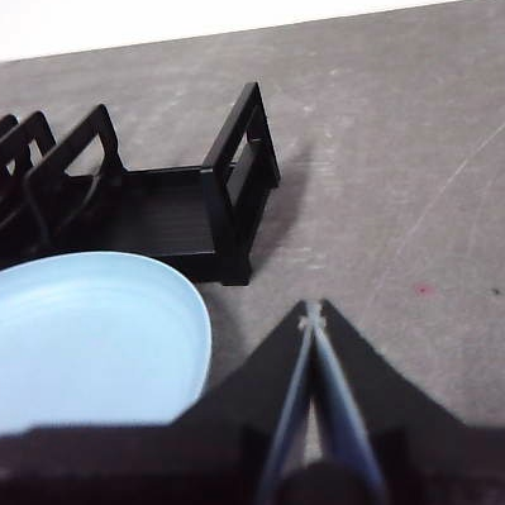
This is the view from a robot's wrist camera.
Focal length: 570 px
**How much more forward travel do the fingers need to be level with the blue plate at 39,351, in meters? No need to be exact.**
0.15

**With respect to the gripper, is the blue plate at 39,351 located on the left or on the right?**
left

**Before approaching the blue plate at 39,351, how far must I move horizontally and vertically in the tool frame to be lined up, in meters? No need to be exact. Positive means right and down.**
(-0.15, 0.12)

